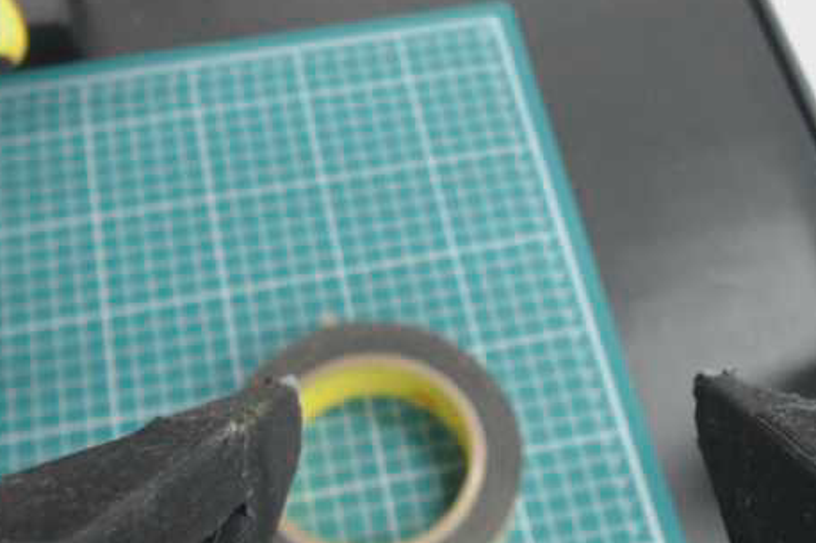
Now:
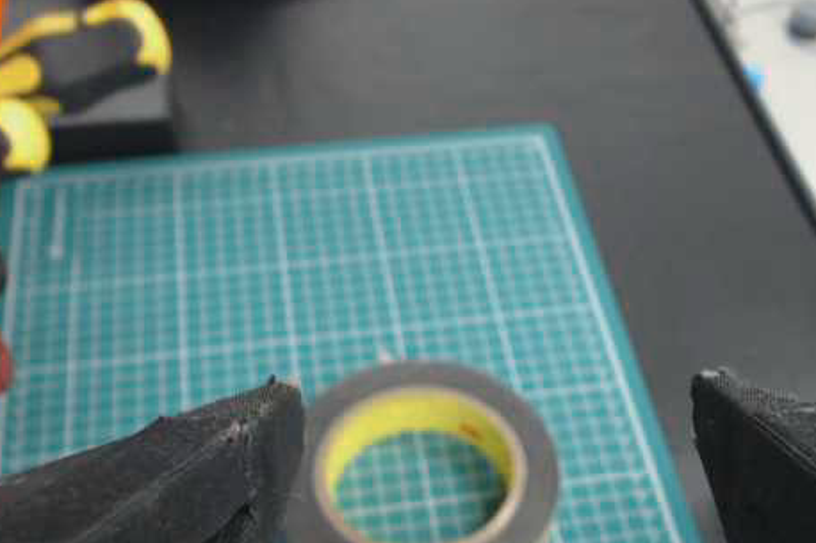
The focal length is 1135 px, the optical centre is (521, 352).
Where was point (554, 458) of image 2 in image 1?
[517, 427]
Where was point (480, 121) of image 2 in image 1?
[426, 2]
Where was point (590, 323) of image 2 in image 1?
[555, 255]
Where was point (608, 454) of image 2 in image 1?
[576, 414]
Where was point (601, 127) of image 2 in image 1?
[564, 2]
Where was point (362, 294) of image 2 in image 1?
[301, 231]
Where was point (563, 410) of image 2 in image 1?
[527, 363]
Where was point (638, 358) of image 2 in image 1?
[609, 294]
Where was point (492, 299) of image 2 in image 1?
[446, 231]
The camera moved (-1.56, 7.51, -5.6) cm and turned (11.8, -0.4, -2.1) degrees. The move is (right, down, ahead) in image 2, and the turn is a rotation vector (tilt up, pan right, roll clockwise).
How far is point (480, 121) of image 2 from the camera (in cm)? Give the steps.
Match in image 1: (426, 2)
Lens distortion: small
With the camera's turn undone = (426, 2) rotated by (-11.8, 0.4, 2.1) degrees = (446, 243)
Disparity in y = 243 - 121 = 122 px
Pixels from centre = 243 - 352 = -109 px
Depth = (focal length * move down - pixels from centre * move ahead) / disparity = (1135 * 7.51 - (-109) * (-5.6)) / 122 = (8523.85 - 610.4) / 122 = 7913.45 / 122 = 64.9 cm
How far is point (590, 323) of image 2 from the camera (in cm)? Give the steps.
Match in image 1: (555, 255)
Lens distortion: small
With the camera's turn undone = (555, 255) rotated by (-11.8, 0.4, 2.1) degrees = (562, 491)
Disparity in y = 491 - 323 = 168 px
Pixels from centre = 491 - 352 = 139 px
Depth = (focal length * move down - pixels from centre * move ahead) / disparity = (1135 * 7.51 - 139 * (-5.6)) / 168 = (8523.85 - (-778.4)) / 168 = 9302.25 / 168 = 55.4 cm
